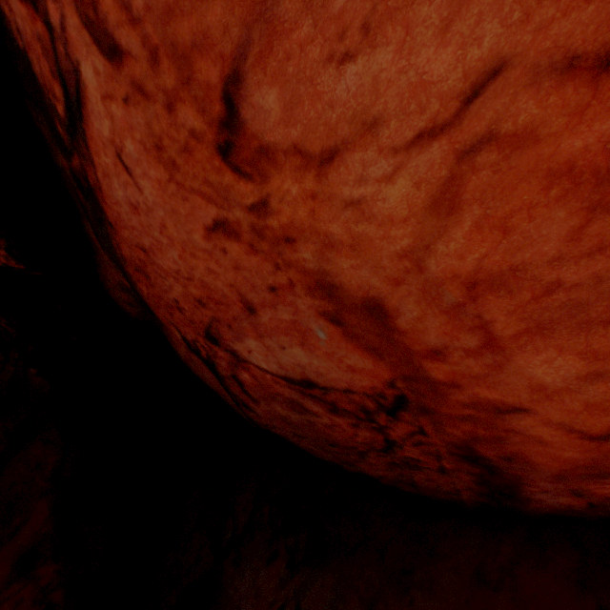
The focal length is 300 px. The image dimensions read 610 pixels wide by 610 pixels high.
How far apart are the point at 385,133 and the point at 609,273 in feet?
4.68

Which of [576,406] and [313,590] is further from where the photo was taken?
[313,590]

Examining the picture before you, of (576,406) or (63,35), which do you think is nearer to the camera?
(576,406)

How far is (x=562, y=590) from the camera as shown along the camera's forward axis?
111 inches

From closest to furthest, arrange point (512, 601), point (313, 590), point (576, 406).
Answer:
1. point (576, 406)
2. point (512, 601)
3. point (313, 590)

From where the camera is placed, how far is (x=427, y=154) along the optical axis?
1781 millimetres

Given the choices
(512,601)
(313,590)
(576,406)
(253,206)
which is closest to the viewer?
(576,406)

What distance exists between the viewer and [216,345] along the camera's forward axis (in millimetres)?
4695

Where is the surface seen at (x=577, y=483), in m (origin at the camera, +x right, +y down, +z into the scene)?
(2.23, 1.46, 2.50)

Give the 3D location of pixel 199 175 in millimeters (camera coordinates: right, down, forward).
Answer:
(-1016, -1246, 2943)

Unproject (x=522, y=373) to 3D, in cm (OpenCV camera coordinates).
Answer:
(144, 45, 202)

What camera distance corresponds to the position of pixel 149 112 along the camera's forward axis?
115 inches

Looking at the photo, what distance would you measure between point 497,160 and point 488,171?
59mm

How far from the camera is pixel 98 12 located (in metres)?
2.65

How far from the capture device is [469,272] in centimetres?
192

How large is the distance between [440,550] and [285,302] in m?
3.40

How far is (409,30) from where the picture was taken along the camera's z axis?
160cm

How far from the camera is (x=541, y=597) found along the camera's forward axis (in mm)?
2846

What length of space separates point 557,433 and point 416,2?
108 inches

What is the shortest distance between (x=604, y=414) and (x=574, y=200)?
1.32 m

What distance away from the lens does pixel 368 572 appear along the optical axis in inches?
146

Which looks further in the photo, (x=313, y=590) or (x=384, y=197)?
(x=313, y=590)

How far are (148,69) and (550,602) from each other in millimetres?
5977
